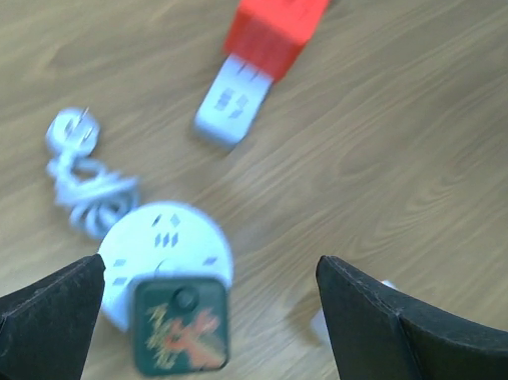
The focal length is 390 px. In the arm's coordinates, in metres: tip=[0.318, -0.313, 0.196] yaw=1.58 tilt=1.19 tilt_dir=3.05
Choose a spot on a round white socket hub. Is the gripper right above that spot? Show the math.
Round white socket hub: at (166, 239)
Spot straight below the gripper: (181, 289)
Gap right in the image ≈ -0.005 m
Gap up in the image ≈ 0.042 m
Image right, in the arm's axes = (cos(yaw), sin(yaw)) = (cos(1.58), sin(1.58)) = (-0.009, 1.000)
Image up, in the arm's axes = (-sin(yaw), cos(yaw)) = (-1.000, -0.009)
Move = gap right * image right + gap up * image up = -0.005 * (-0.009, 1.000) + 0.042 * (-1.000, -0.009) = (-0.042, -0.005) m
New position = tip + move = (0.318, -0.313) + (-0.042, -0.005) = (0.276, -0.318) m
Length of the move = sqrt((-0.042)^2 + (-0.005)^2) = 0.042 m
Lined up (within 0.02 m)? 0.042 >= 0.02, so no
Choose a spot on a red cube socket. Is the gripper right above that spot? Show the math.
Red cube socket: at (280, 10)
Spot straight below the gripper: (181, 289)
Gap right in the image ≈ 0.068 m
Gap up in the image ≈ 0.209 m
Image right, in the arm's axes = (cos(yaw), sin(yaw)) = (cos(1.58), sin(1.58)) = (-0.009, 1.000)
Image up, in the arm's axes = (-sin(yaw), cos(yaw)) = (-1.000, -0.009)
Move = gap right * image right + gap up * image up = 0.068 * (-0.009, 1.000) + 0.209 * (-1.000, -0.009) = (-0.210, 0.066) m
New position = tip + move = (0.318, -0.313) + (-0.210, 0.066) = (0.108, -0.247) m
Length of the move = sqrt((-0.210)^2 + 0.066^2) = 0.220 m
Lined up (within 0.02 m)? 0.220 >= 0.02, so no
